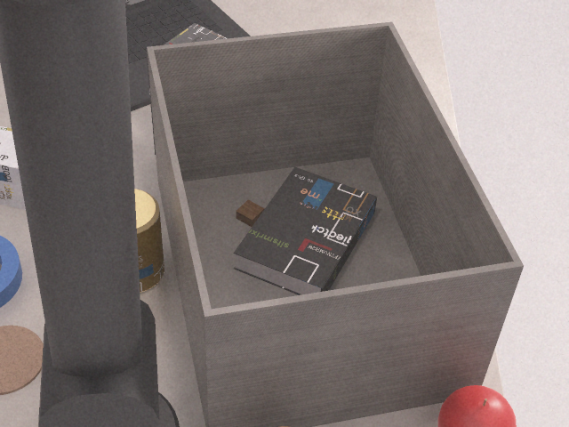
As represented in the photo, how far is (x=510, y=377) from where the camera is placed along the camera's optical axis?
1977mm

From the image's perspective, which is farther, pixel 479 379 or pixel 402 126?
pixel 402 126

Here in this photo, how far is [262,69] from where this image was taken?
1.114 m

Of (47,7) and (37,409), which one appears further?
(37,409)

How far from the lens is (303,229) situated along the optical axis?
112.6 centimetres

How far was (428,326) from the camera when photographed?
88.4 centimetres

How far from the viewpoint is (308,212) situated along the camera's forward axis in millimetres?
1146

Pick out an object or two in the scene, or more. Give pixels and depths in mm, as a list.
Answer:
- block (249, 213): 1163 mm

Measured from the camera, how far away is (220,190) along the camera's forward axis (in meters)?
1.208

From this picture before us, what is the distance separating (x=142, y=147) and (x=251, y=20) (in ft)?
1.131

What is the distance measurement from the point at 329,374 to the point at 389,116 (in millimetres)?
386

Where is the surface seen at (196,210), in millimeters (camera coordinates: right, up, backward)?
(-113, 4, -1182)

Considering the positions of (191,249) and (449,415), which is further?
(449,415)

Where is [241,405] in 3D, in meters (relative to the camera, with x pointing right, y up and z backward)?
(-0.043, -0.191, -0.908)

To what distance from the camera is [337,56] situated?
44.31 inches

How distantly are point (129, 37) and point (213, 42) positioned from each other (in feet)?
1.279

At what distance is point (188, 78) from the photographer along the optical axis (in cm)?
109.7

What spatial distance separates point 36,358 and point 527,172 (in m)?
1.718
